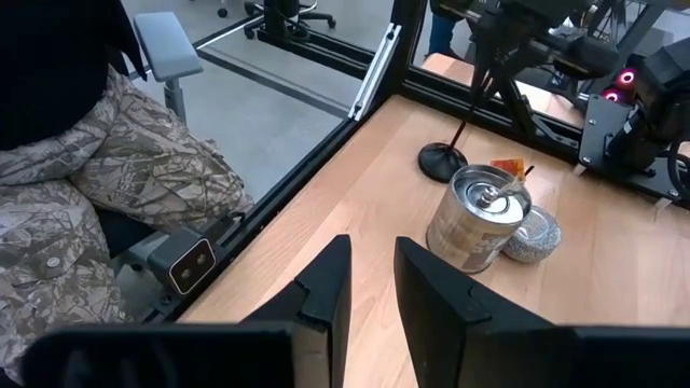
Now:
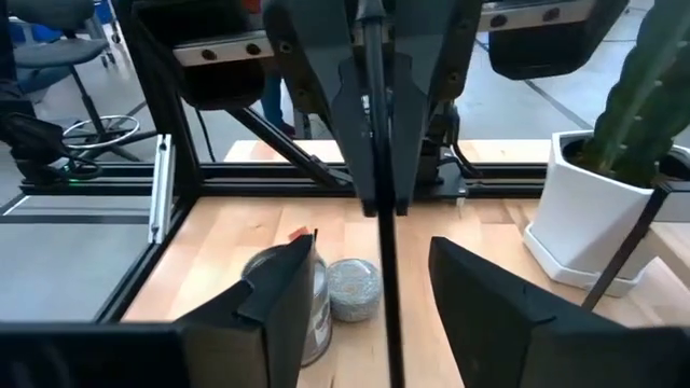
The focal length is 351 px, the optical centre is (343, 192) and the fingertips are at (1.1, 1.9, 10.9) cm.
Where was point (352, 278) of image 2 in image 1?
[533, 223]
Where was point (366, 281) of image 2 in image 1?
[546, 231]
